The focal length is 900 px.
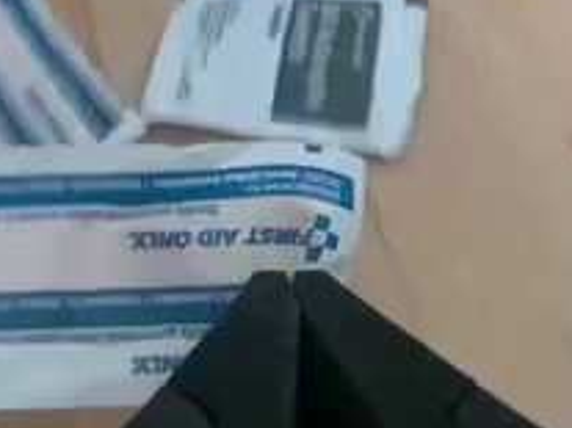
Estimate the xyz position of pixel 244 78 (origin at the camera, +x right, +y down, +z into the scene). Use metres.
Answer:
(-0.009, -0.029, 0.192)

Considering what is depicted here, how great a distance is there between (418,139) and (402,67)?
1.8 centimetres

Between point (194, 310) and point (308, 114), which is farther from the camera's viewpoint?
point (308, 114)

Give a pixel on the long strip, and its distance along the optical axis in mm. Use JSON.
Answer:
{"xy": [17, 271], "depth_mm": 168}

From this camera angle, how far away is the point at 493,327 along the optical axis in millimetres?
163

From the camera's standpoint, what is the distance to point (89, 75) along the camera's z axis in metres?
0.195

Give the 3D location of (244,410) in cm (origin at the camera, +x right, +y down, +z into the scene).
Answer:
(-0.3, 1.5, 7.1)

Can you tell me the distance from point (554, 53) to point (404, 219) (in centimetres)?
5.5

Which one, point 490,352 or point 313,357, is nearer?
point 313,357

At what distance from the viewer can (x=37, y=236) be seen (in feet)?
0.566

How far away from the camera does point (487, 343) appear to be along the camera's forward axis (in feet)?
0.529

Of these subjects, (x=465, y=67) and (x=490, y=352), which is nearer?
(x=490, y=352)

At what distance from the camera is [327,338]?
0.087 metres

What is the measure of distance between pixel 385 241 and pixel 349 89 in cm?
3.7

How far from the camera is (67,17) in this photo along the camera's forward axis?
0.674ft

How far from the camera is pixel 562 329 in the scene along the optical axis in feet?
0.533

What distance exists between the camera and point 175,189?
178 millimetres

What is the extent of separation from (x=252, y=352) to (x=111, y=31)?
0.137m
